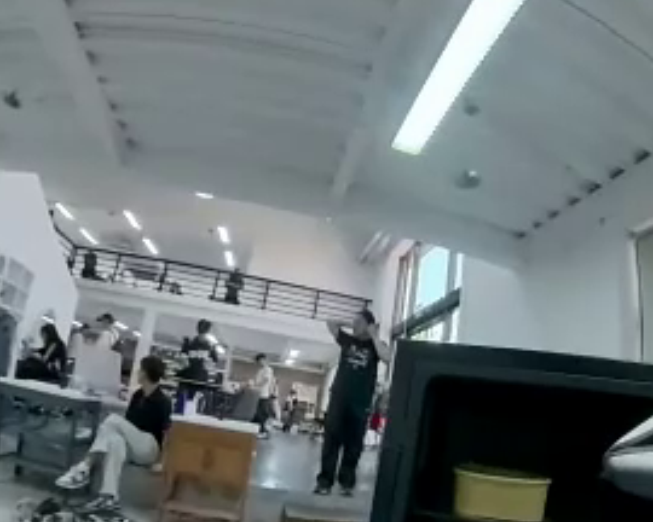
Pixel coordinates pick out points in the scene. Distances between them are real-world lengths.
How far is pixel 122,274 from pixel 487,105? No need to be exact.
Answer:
Straight-line distance, pixel 122,274 to pixel 487,105: 516 centimeters.
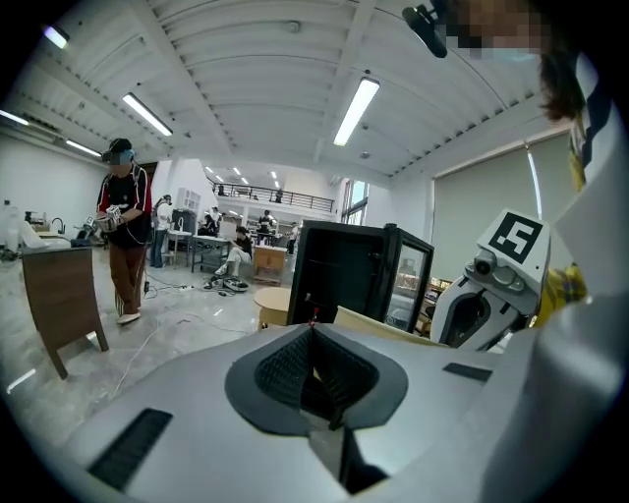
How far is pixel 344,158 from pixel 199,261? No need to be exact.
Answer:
Straight-line distance, pixel 344,158 to pixel 199,261: 405 centimeters.
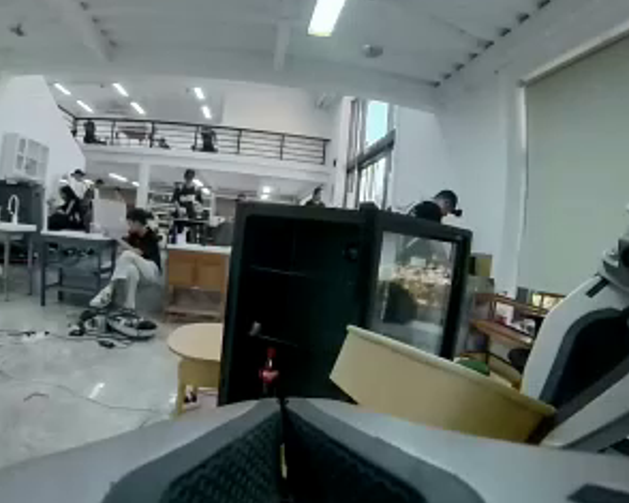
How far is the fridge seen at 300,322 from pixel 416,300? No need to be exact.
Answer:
Straight-line distance, the fridge seen at 300,322 to pixel 416,300: 34 centimeters.
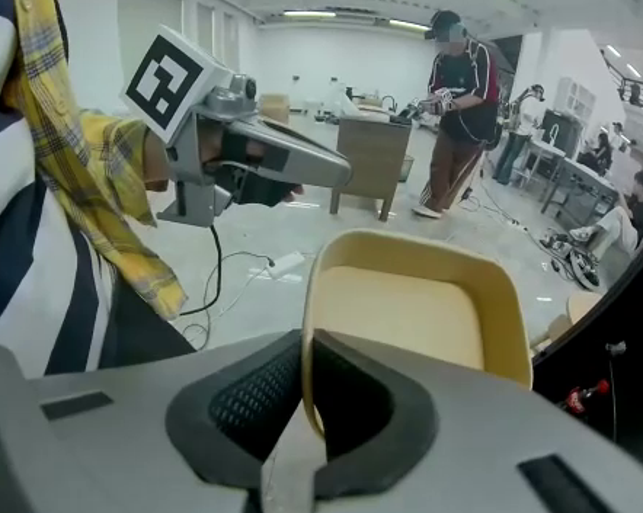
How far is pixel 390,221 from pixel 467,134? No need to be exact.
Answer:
Straight-line distance, pixel 390,221 to pixel 467,134: 90 centimeters.
